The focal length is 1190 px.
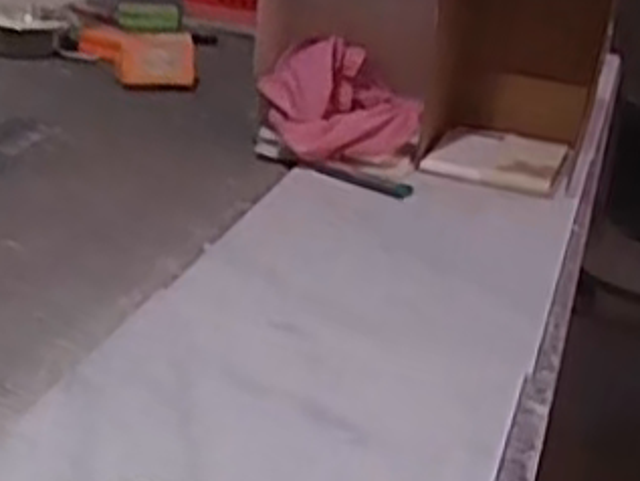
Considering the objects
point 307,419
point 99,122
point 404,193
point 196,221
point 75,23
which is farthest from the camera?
point 75,23

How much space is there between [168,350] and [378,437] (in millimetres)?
177

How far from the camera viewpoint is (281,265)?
1.029 m

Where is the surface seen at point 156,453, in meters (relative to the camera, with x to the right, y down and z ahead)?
(-0.101, 0.131, 0.729)

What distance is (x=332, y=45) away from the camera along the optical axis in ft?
4.257

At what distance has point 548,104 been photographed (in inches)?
54.85

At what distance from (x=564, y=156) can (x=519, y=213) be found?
0.633ft

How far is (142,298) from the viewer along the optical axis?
37.98 inches

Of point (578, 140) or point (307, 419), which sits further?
point (578, 140)

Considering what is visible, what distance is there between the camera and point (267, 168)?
4.175 ft

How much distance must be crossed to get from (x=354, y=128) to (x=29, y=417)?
0.618 m

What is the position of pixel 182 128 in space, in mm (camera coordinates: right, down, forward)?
(-163, -132, 1407)

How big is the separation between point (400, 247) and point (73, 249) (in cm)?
29.7

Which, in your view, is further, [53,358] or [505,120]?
[505,120]

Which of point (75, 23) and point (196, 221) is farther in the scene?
point (75, 23)

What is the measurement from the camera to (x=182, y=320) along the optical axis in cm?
89.8

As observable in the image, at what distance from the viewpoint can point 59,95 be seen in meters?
1.466

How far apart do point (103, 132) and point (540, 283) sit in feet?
1.832

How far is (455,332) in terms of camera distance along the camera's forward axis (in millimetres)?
945

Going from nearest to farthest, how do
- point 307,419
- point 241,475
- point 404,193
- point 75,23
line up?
point 241,475 < point 307,419 < point 404,193 < point 75,23

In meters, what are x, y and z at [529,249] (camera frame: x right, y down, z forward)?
(0.199, 0.009, 1.131)

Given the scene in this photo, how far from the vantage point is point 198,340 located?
2.881ft

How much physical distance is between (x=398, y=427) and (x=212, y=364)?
14.3 cm
